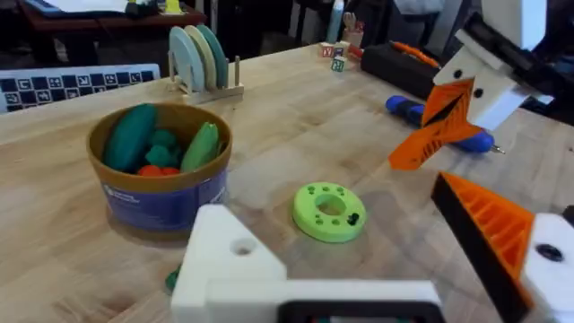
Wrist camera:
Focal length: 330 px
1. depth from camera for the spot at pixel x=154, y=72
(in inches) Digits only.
58.6
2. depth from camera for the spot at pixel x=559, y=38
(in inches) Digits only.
11.7
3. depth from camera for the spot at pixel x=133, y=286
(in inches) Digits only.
11.7
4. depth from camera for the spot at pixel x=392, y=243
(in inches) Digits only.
15.1
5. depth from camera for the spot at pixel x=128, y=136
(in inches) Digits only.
13.1
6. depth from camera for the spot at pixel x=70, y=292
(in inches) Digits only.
11.2
